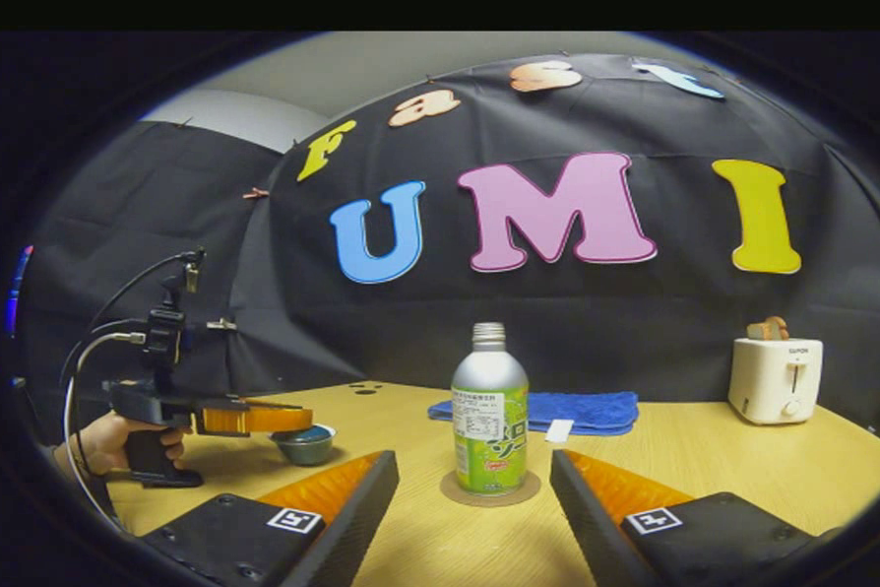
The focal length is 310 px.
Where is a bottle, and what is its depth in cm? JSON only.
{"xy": [489, 378], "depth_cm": 23.8}
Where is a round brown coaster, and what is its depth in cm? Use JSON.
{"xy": [529, 489], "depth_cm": 25.6}
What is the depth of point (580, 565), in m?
0.142
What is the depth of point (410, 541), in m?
0.180
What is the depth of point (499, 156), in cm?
59.1
